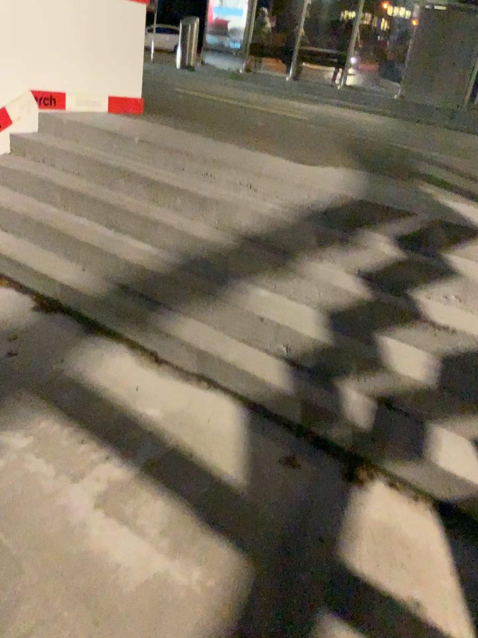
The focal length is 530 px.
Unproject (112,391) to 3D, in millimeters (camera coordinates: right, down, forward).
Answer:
(-580, 364, 2424)

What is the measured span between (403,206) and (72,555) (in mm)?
2540

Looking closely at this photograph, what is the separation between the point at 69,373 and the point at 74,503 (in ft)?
2.55

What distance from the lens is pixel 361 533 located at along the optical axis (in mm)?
1897

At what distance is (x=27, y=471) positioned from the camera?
1.92 m

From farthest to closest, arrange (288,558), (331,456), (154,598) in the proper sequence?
(331,456)
(288,558)
(154,598)

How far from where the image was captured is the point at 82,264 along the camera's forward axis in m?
3.24

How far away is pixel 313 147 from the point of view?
4883mm

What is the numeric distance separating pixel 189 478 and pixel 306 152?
3453mm

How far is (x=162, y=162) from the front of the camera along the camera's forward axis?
3.80 metres

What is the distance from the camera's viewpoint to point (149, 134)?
425 centimetres

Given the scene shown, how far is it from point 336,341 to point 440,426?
0.60m

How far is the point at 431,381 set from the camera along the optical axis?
2316 millimetres

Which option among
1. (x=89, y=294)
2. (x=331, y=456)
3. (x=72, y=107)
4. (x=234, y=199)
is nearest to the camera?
(x=331, y=456)

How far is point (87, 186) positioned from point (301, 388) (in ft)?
7.27

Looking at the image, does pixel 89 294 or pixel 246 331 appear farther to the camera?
pixel 89 294

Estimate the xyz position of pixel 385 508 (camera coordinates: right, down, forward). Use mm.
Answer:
(563, 748, 2010)

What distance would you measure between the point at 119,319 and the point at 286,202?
4.09ft

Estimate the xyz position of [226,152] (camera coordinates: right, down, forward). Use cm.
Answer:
(-8, -115, 379)

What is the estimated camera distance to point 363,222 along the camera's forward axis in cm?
306

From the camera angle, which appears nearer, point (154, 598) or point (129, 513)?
point (154, 598)

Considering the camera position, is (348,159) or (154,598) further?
(348,159)

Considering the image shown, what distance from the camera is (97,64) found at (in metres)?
4.75
